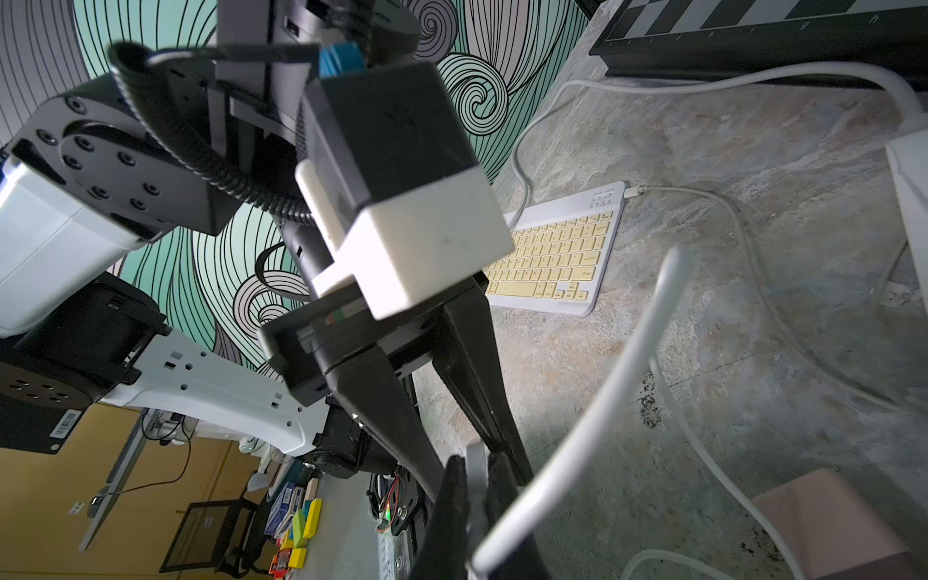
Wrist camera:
Figure out the distance from the fingertips to the keyboard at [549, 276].
Roughly 318 millimetres

